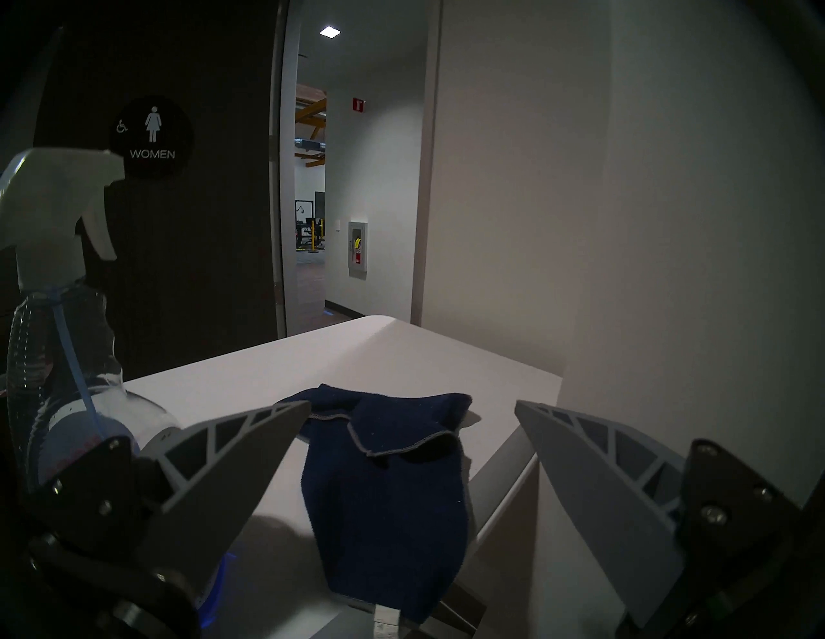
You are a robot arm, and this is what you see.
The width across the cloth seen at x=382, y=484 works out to 13.4cm.
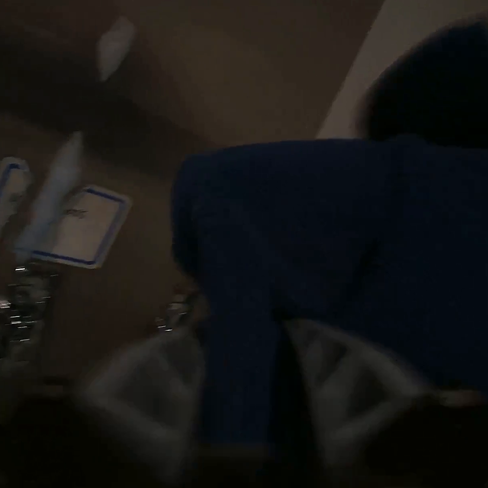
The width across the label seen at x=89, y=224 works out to 4.0cm.
